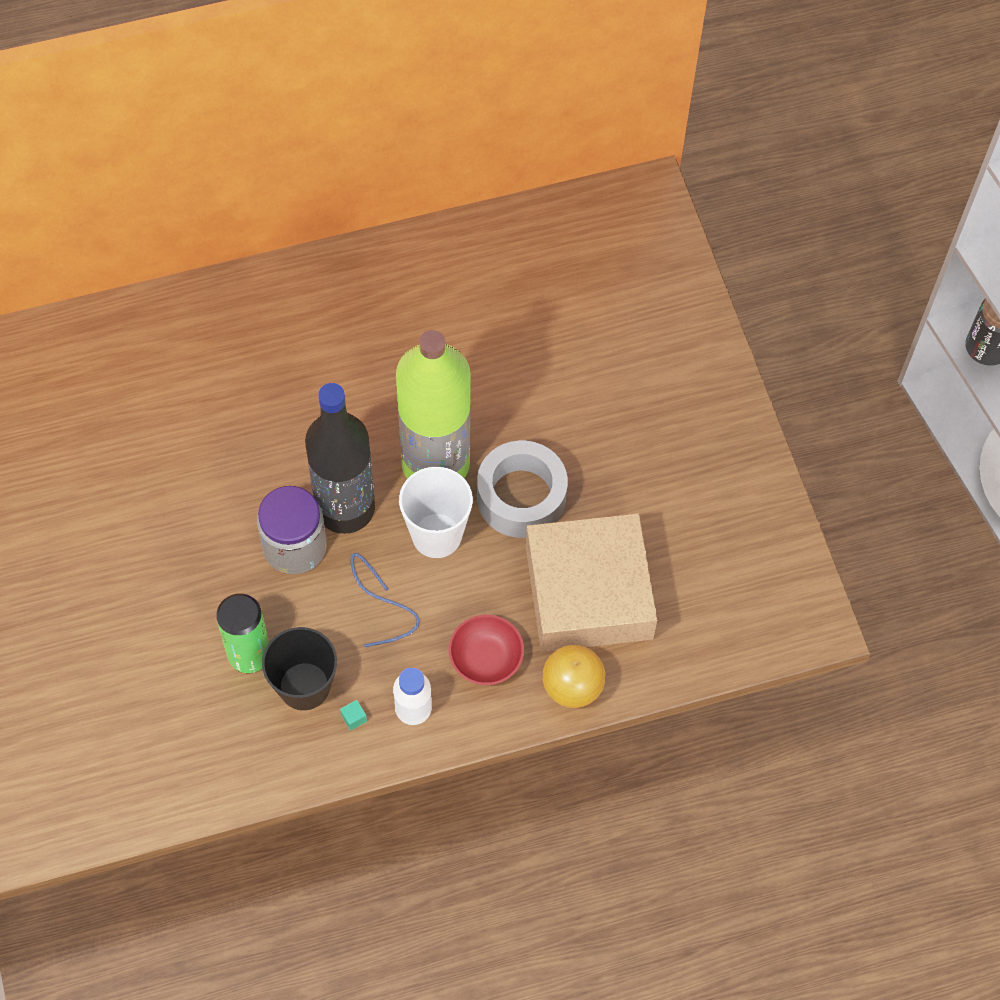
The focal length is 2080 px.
The span of the roll of tape from edge to edge is 0.11 metres.
To grasp the can, the gripper must open about 0.05 metres.
The block near x=353, y=715 lies at roughly 2.50 metres from the camera.
